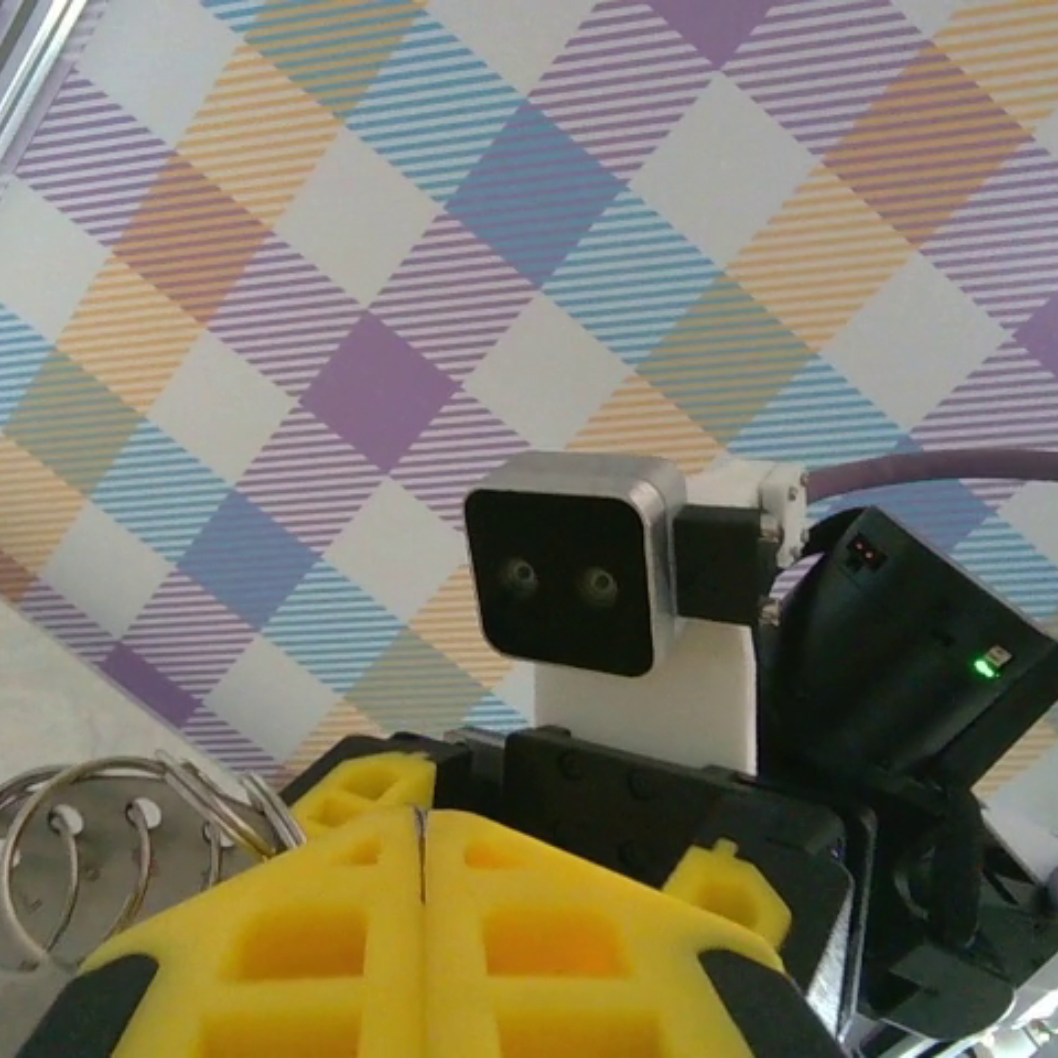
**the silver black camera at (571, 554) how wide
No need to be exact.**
4 centimetres

